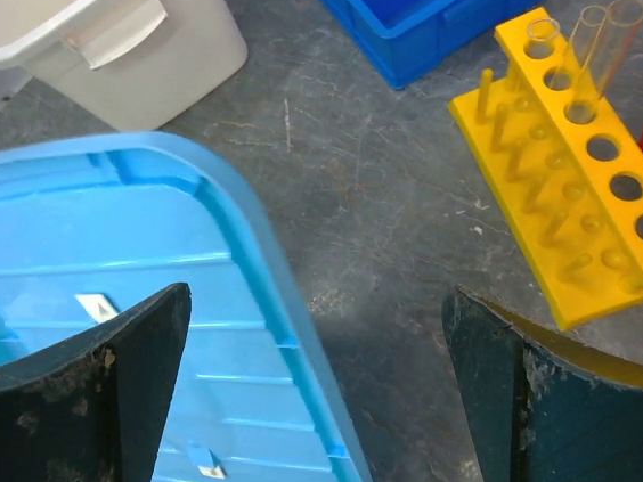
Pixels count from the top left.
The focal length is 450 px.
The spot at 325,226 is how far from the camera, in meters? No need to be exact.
approximately 0.44 m
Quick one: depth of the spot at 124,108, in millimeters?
approximately 485 mm
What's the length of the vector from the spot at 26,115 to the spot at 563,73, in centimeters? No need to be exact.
approximately 64 cm
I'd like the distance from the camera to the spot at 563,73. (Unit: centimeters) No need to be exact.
approximately 33 cm
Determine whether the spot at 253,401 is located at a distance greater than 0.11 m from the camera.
yes
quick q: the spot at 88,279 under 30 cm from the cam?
yes
